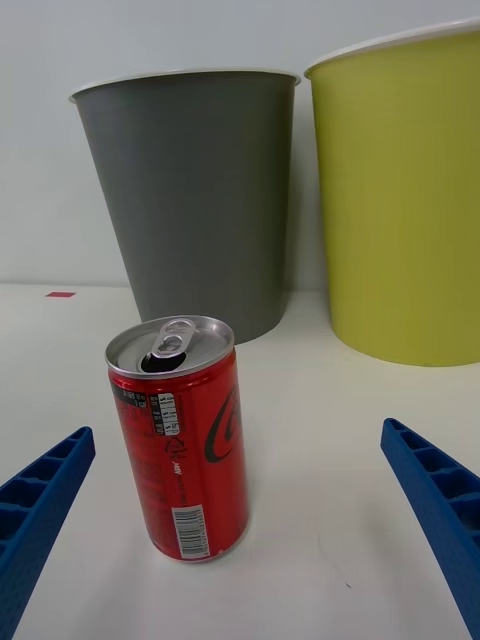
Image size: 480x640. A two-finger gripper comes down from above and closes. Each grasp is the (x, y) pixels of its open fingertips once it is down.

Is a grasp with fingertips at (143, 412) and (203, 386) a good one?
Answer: No

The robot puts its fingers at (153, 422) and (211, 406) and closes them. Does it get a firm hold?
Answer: No

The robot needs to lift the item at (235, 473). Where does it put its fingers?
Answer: [[92, 419], [262, 388]]

